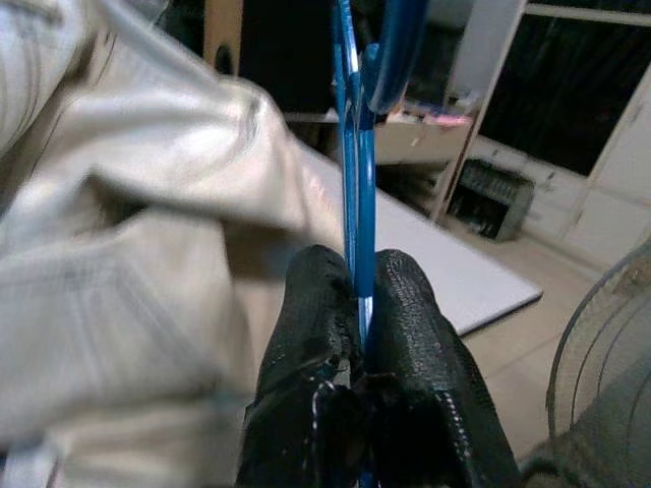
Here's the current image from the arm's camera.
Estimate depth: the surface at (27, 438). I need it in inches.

Looks like 6.7 inches.

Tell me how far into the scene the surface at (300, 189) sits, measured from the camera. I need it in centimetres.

Depth: 25.8 centimetres.

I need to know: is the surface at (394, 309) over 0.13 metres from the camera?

No

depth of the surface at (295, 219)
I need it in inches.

The depth is 9.2 inches.

